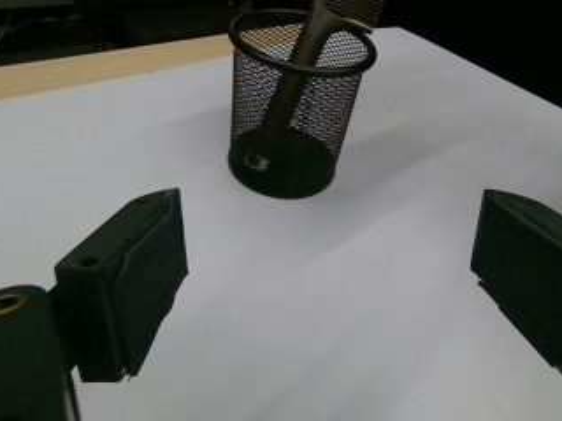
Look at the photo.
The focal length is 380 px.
Comparing point column 201, row 78 with point column 290, row 292, the nearer to the camera is point column 290, row 292.
From the lens, point column 176, row 237 is about ten centimetres away.
The depth of point column 387, row 248 exceeds that of point column 111, row 241 by seventeen centimetres.
The range from the camera to point column 331, row 41 is twenty-six centimetres.
The image puts point column 104, row 34 at a depth of one hundred one centimetres.
